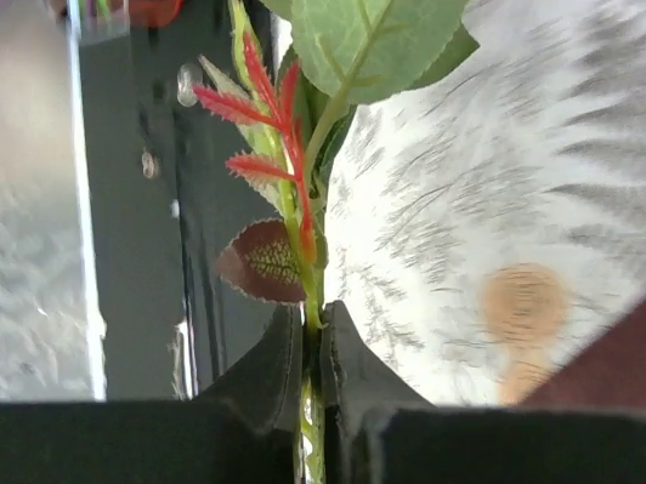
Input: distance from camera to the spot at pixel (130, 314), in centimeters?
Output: 30.1 cm
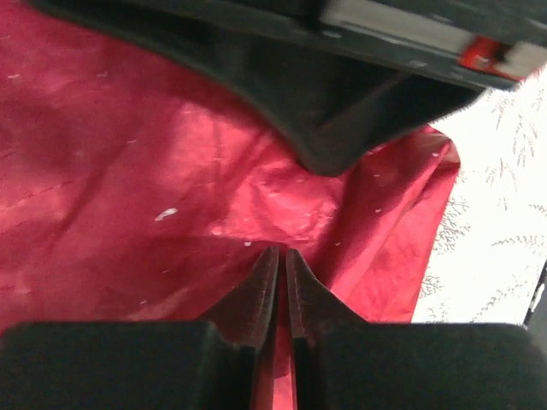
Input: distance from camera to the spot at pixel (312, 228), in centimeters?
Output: 15.6 cm
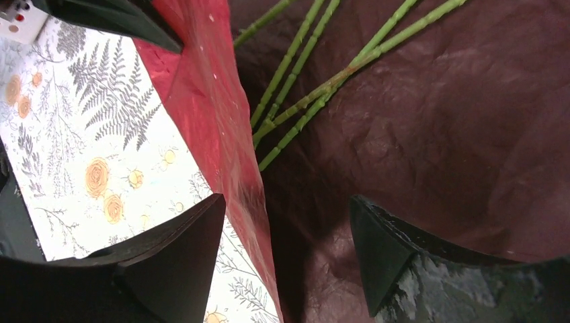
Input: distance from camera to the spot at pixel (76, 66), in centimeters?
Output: 31.7 cm
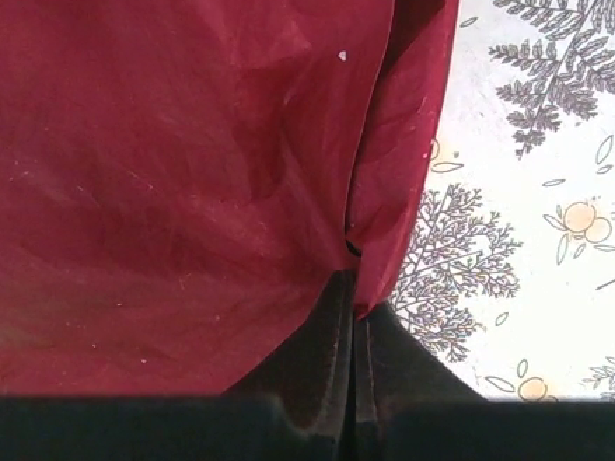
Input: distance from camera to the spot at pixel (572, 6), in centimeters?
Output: 16.3 cm
